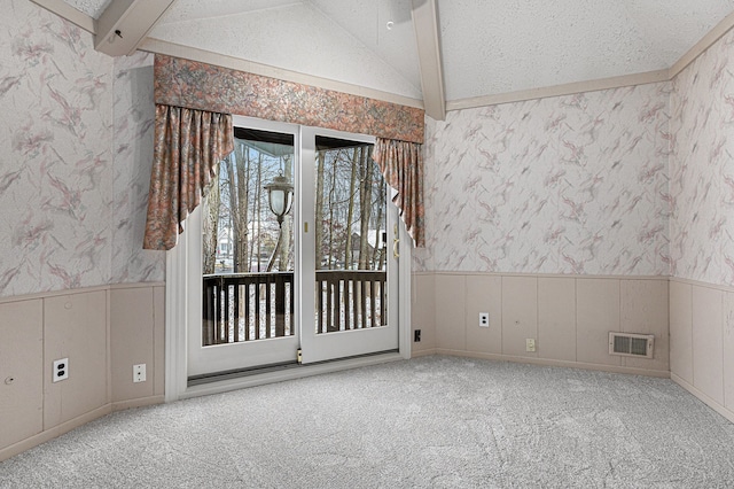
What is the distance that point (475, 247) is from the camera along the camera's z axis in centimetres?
387

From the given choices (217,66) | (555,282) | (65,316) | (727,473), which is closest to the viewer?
(727,473)

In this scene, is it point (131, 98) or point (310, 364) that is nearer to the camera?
point (131, 98)

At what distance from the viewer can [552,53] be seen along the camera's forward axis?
3.42 metres

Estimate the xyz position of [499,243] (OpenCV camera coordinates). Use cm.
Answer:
(112, 0, 379)

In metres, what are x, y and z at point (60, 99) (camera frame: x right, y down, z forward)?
(-1.65, -0.78, 2.41)

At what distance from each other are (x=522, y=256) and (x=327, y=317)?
66.6 inches

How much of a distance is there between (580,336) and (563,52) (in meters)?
2.21

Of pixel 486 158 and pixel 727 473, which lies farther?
pixel 486 158

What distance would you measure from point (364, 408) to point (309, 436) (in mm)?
496

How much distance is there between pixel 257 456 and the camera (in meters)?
2.10

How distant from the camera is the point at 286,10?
330 centimetres

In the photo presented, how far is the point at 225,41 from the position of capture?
119 inches

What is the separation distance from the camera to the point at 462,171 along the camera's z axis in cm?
389

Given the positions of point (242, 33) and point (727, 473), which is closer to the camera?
point (727, 473)

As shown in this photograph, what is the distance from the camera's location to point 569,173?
141 inches

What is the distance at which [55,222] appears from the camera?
2.39 m

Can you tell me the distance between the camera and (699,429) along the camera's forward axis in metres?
2.39

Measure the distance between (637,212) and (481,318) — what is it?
146 cm

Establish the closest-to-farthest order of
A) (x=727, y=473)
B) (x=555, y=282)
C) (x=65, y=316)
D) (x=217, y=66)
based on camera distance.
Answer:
(x=727, y=473) → (x=65, y=316) → (x=217, y=66) → (x=555, y=282)

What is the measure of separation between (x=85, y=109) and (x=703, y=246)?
12.6ft

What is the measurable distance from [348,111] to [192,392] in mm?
2306

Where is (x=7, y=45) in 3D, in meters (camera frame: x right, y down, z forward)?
(-1.73, -0.96, 2.15)
